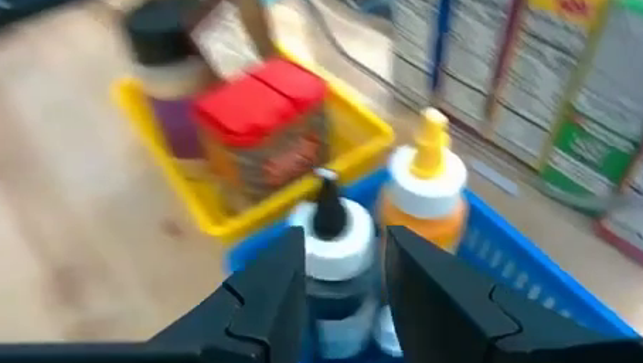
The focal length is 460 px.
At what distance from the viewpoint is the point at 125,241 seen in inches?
10.99

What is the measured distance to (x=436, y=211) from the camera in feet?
0.564

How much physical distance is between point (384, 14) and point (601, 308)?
0.350m

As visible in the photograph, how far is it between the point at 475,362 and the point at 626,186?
0.218 meters

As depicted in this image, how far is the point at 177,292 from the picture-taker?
0.832 feet

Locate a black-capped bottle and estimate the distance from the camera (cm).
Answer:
(334, 253), 15.1 cm

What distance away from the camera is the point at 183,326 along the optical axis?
62mm

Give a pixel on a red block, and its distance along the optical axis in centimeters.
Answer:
[264,111], 22.3 centimeters

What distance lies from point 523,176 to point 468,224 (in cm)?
10.0

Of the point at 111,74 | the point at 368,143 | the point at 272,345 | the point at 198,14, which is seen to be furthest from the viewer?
the point at 111,74

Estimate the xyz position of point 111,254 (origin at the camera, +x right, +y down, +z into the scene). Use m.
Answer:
(-0.126, 0.044, 0.273)

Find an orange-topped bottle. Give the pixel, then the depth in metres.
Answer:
[428, 189], 0.167 metres

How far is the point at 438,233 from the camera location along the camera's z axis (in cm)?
17.9

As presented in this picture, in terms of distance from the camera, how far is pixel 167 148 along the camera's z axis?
0.948 ft

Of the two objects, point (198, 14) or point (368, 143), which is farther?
point (368, 143)

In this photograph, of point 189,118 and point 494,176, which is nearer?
point 189,118

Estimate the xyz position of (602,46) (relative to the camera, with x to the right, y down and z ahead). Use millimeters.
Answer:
(132, -64, 217)

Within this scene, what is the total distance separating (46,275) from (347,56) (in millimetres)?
287

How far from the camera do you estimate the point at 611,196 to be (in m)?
0.249

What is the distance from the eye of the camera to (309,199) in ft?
0.749
